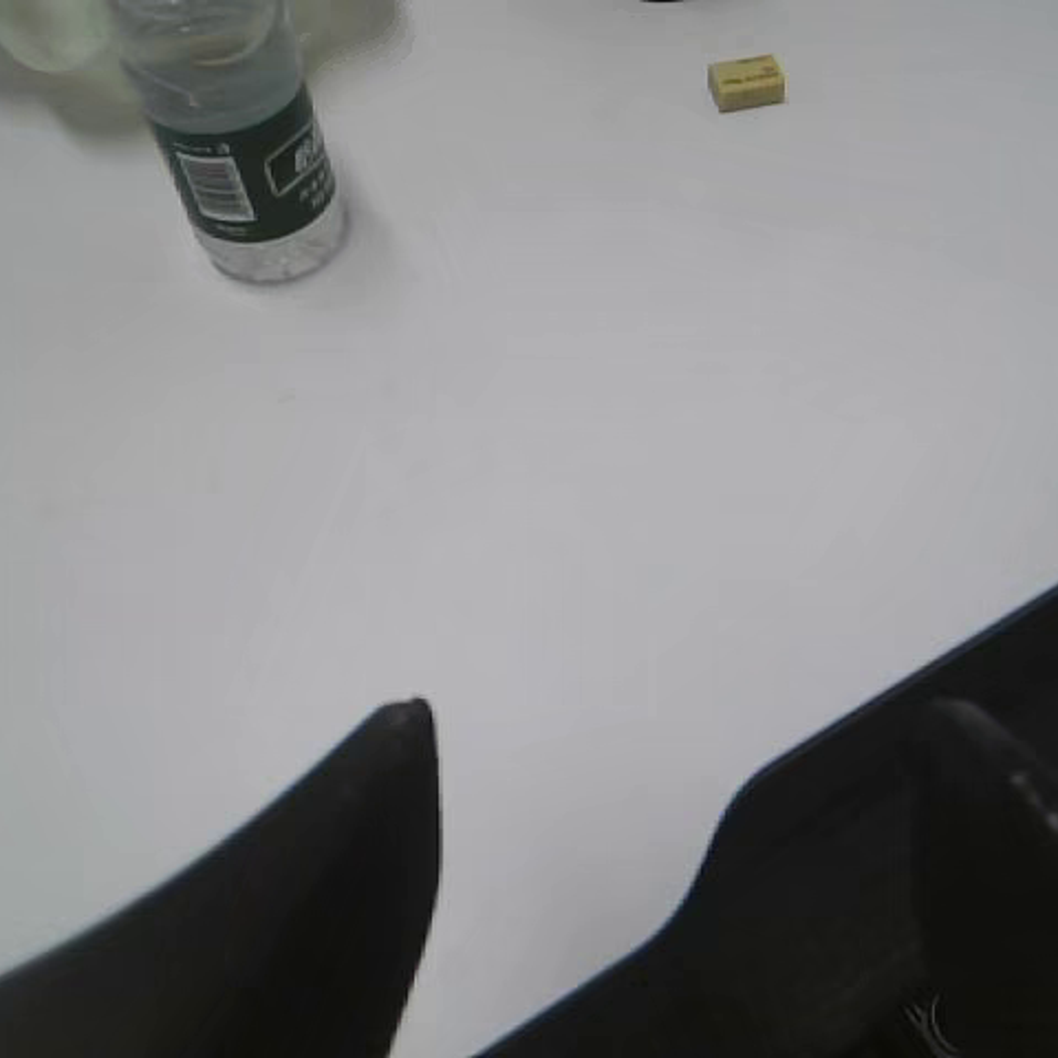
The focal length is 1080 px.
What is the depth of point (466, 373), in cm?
41.3
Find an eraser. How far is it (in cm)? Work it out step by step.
Position in the image: (746, 82)
Edges: (711, 89), (785, 77)
Size in the image = sqrt((785 - 711)**2 + (89 - 77)**2) = 75 px
Actual size ~ 3.4 cm
Distance from the camera = focal length * actual size / size in the image = 1080 * 3.4 / 75 = 49.0 cm
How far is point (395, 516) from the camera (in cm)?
37.8
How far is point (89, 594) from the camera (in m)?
0.36
